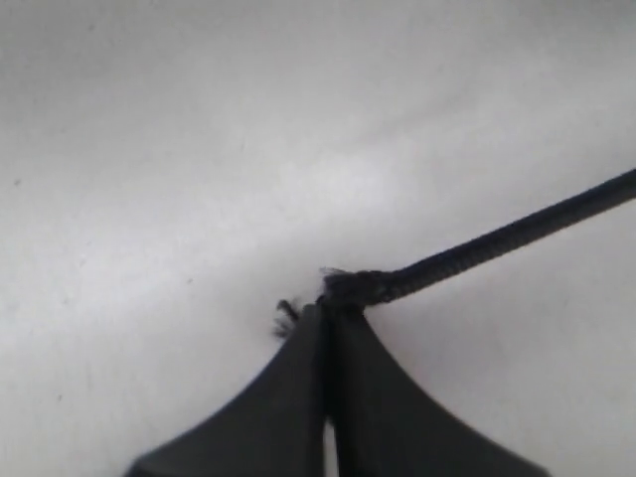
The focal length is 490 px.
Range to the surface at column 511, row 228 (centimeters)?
13.3 centimeters
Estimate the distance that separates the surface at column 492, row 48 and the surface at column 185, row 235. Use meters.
0.099 meters
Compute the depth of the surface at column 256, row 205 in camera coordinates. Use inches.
5.3 inches
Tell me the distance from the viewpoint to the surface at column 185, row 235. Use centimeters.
13.4 centimeters
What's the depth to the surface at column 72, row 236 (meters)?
0.135 meters
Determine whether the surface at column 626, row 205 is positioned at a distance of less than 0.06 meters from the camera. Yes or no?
no
